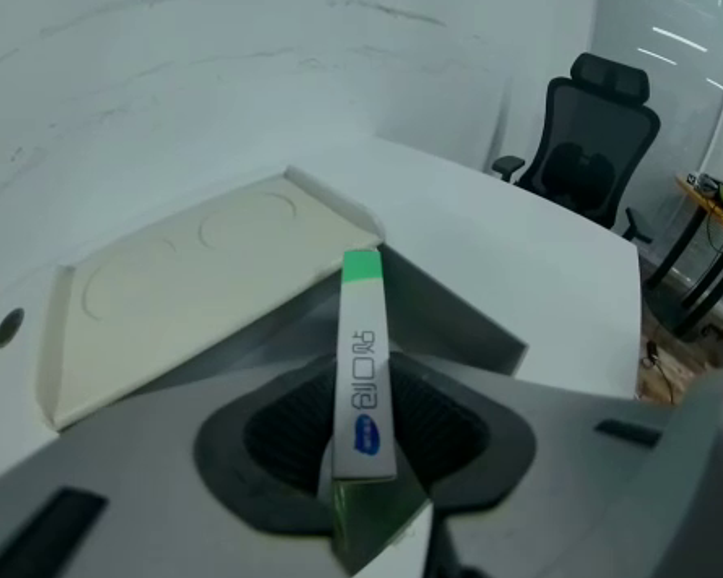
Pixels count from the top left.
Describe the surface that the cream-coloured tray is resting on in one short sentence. The tray is resting on a smooth white tabletop.
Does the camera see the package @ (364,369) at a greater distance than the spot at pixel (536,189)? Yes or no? No
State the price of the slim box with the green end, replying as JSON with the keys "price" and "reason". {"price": null, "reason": "The price can't be told from the photo."}
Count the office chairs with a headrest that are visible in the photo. There is one office chair with a headrest.
